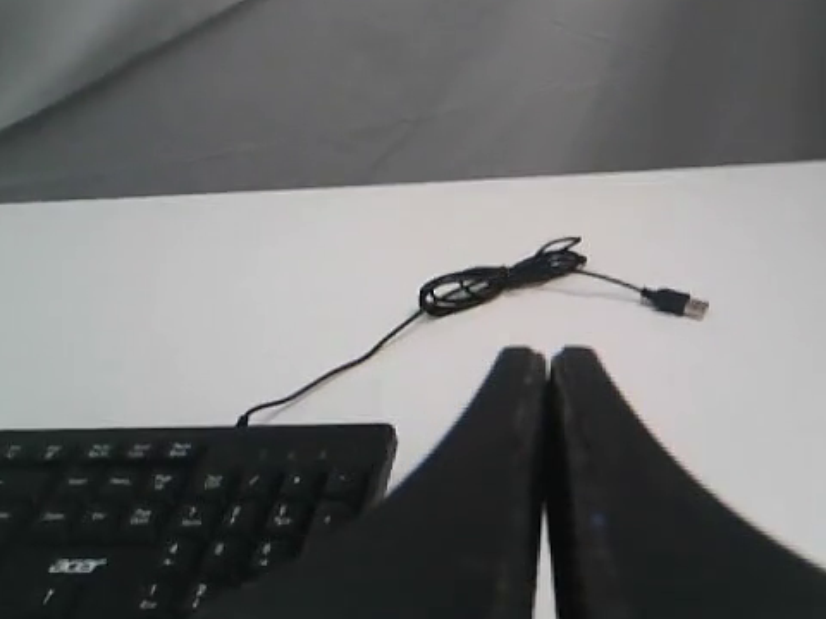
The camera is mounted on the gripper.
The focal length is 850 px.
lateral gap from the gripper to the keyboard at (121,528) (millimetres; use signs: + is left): 170
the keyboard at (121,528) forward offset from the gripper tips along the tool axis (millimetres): 186
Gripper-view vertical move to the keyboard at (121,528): down
